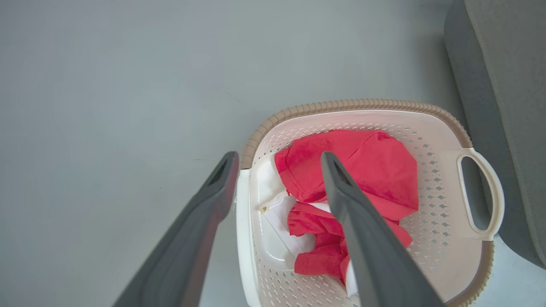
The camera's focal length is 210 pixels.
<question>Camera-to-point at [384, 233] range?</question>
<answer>0.064 m</answer>
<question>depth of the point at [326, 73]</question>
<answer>0.383 m</answer>
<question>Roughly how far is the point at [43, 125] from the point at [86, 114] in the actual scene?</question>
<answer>0.054 m</answer>
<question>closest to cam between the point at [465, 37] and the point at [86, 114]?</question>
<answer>the point at [86, 114]</answer>
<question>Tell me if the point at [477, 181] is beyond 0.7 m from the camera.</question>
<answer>no</answer>
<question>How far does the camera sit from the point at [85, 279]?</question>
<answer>0.247 m</answer>
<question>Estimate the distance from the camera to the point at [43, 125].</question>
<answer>0.261 m</answer>
